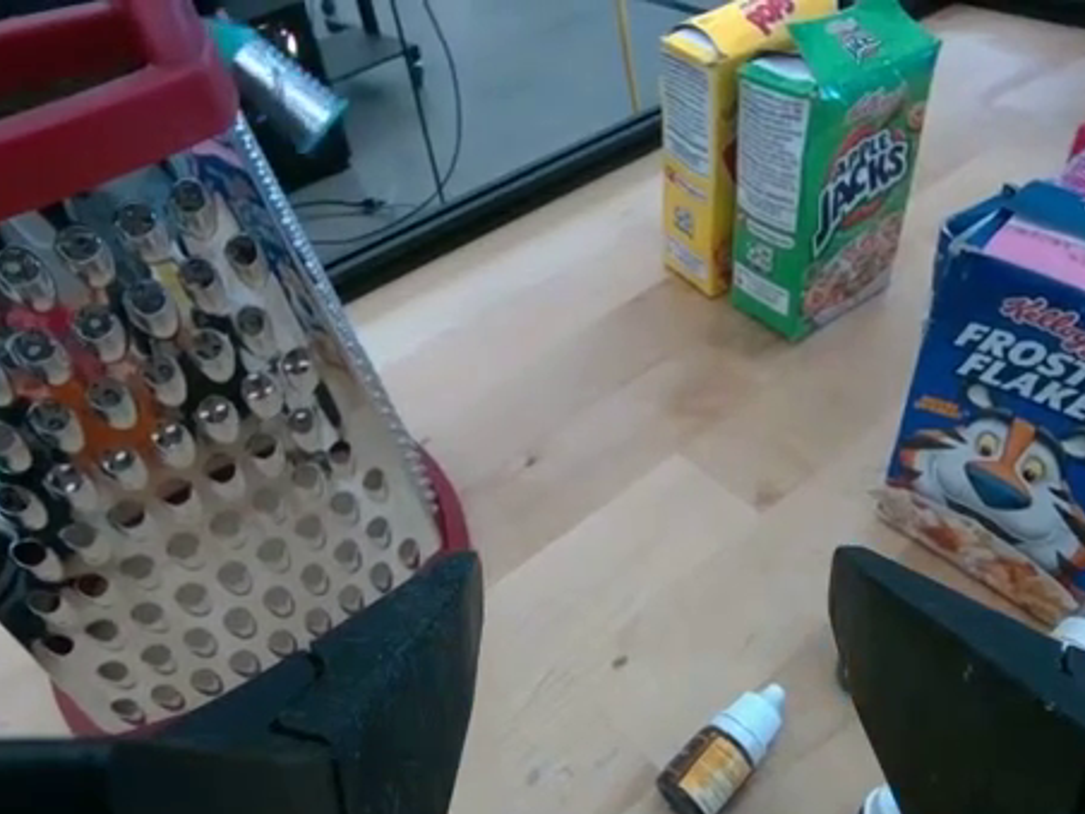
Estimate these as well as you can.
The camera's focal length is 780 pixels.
Prompt: Counting pixel rows from the top of the image, which of the small bottle at (709, 769) or the grater has the lower row index?
Response: the grater

Prompt: If this picture were rotated 90 degrees counterclockwise, which of the grater or the small bottle at (709, 769) would be further left?
Response: the grater

Prompt: If this image were shown on a transparent display and viewed from its back, is the small bottle at (709, 769) to the right or left of the grater?
Response: left

Prompt: Which side of the grater, left or right in the camera view, faces away from the small bottle at (709, 769)?
Response: left

